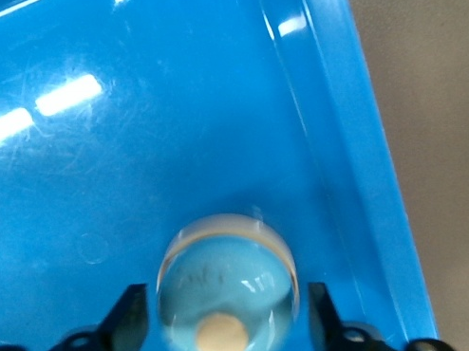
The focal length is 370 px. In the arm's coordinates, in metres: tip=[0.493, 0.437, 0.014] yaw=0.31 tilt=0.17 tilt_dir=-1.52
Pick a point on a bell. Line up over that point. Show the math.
Bell: at (227, 289)
Spot straight below the gripper: (226, 297)
Offset right in the picture ≈ 0.003 m
Offset up in the picture ≈ 0.018 m
Picture right, in the arm's axes = (cos(yaw), sin(yaw)) = (cos(0.31), sin(0.31)) = (0.952, 0.305)
Picture up, in the arm's axes = (-sin(yaw), cos(yaw)) = (-0.305, 0.952)
Move = offset right × picture right + offset up × picture up = 0.003 × (0.952, 0.305) + 0.018 × (-0.305, 0.952) = (-0.003, 0.018) m
New position = tip + move = (0.493, 0.437) + (-0.003, 0.018) = (0.490, 0.455) m
Distance to move = √((-0.003)² + 0.018²) = 0.018 m
Lined up to begin with (within 0.02 m)? 0.018 < 0.02, so yes
